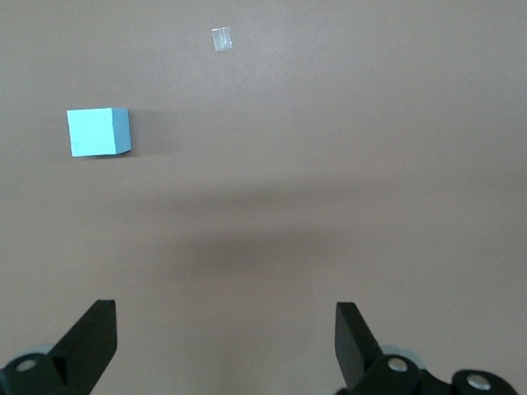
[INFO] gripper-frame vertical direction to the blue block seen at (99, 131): up
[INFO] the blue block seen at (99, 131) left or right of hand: left
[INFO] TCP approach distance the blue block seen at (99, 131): 32.3cm
